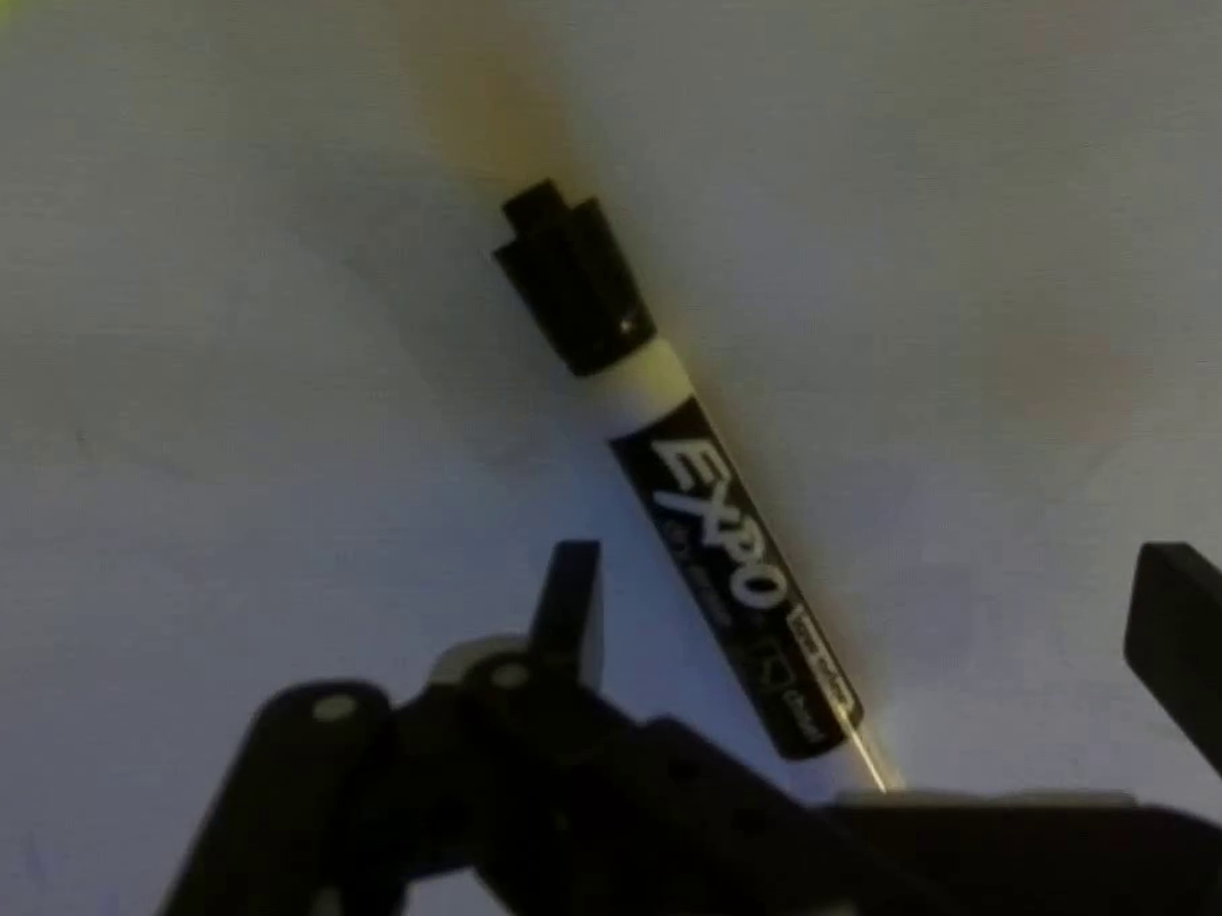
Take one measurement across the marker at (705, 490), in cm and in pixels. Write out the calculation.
True size ~ 1.6 cm
Edge pixels: (652, 520), (739, 473)
Size in the image = sqrt((739 - 652)**2 + (520 - 473)**2) = 99 px
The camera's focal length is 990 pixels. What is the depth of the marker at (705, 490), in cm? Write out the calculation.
Depth = focal length * true size / size in the image = 990 * 1.6 / 99 = 16.0 cm
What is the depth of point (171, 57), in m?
0.152
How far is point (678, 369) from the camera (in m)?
0.164
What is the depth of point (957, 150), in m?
0.158
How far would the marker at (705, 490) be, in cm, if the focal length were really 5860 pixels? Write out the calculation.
Depth = focal length * true size / size in the image = 5860 * 1.6 / 99 = 94.7 cm
